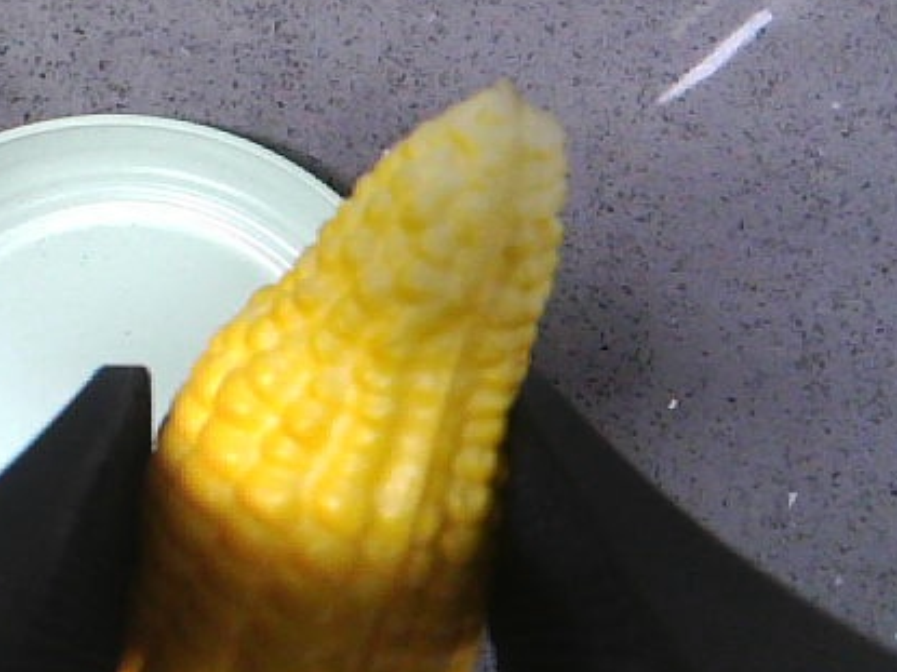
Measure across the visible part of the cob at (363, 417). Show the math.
Actual size ≈ 3.1 cm
Opposite edges: (189, 382), (500, 445)
Apparent size = √((500 − 189)² + (445 − 382)²) = 317 px
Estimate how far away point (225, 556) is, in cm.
9.6
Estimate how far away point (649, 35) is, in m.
0.382
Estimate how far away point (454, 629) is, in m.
0.104
